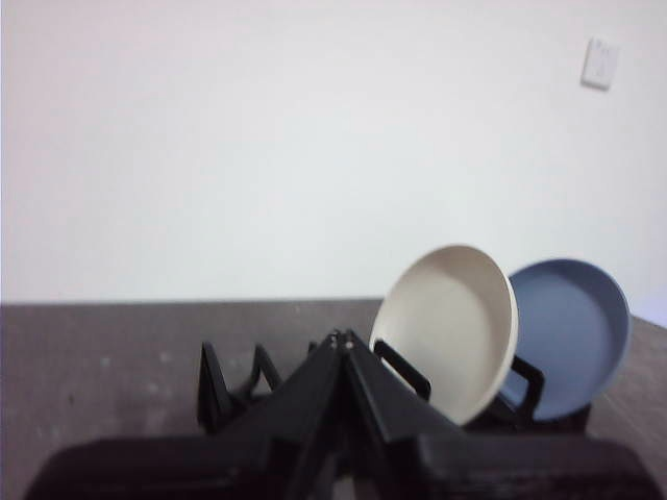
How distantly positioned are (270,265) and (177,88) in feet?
1.019

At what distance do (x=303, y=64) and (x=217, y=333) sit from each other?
432 mm

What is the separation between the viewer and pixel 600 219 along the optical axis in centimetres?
105.7

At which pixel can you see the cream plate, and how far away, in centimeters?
[448, 328], 50.4 centimeters

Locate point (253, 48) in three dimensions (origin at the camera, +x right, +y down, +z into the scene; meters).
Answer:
(-0.131, -0.303, 0.711)

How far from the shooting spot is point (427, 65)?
81.7 cm

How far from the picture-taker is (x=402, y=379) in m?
0.484

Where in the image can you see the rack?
[224, 379]

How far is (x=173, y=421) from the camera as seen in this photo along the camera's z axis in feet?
1.497

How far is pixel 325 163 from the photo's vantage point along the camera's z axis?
796 mm

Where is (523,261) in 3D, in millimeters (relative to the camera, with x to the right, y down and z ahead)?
(391, 25, 1016)

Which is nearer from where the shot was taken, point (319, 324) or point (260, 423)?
point (260, 423)

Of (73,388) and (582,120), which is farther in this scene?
(582,120)

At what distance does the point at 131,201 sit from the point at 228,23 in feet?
0.972

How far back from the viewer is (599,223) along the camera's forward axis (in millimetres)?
1060

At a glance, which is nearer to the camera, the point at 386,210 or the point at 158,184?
the point at 158,184

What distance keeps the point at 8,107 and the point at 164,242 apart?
26.3 centimetres

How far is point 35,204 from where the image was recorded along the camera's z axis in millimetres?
655

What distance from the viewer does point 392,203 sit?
33.93 inches
